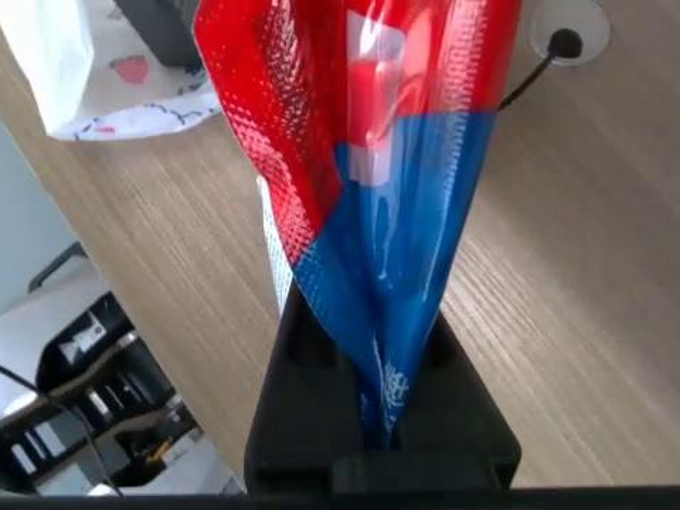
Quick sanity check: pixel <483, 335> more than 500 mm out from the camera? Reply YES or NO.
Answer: NO
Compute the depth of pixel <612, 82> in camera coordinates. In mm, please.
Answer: about 354 mm
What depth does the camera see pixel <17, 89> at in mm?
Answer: about 357 mm
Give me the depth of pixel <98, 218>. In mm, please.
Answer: about 344 mm
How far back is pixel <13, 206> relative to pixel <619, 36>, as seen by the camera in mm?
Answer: about 748 mm
